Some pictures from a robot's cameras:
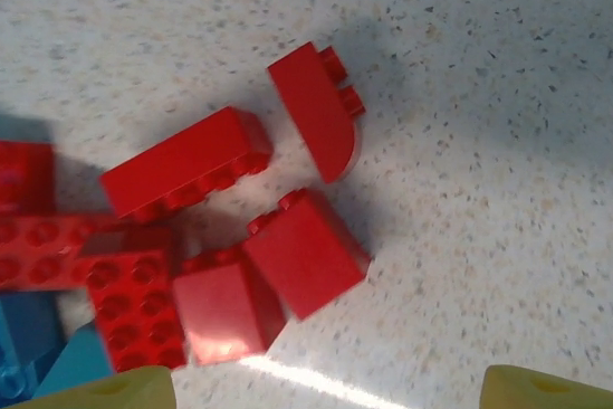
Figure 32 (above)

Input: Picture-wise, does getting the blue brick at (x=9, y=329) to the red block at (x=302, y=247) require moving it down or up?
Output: up
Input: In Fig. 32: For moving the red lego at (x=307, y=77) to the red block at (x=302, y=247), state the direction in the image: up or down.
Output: down
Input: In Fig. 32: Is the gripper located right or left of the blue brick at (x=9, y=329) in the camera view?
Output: right
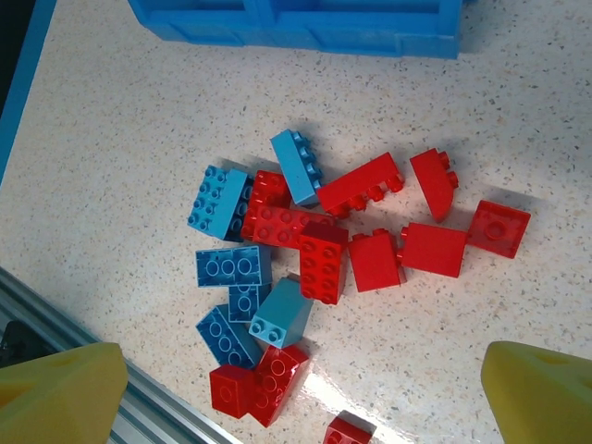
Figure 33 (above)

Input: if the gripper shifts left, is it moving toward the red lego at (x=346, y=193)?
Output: no
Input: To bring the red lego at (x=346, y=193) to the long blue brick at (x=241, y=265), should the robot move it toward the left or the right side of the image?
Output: left
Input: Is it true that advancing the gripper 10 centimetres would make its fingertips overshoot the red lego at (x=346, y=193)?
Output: no
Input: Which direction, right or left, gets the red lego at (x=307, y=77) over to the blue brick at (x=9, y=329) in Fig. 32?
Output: left
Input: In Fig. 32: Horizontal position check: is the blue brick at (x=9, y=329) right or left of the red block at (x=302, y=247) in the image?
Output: left
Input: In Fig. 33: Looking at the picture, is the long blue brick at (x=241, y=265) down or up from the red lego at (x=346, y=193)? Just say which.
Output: down
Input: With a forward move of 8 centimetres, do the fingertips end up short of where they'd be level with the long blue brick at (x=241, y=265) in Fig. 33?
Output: yes
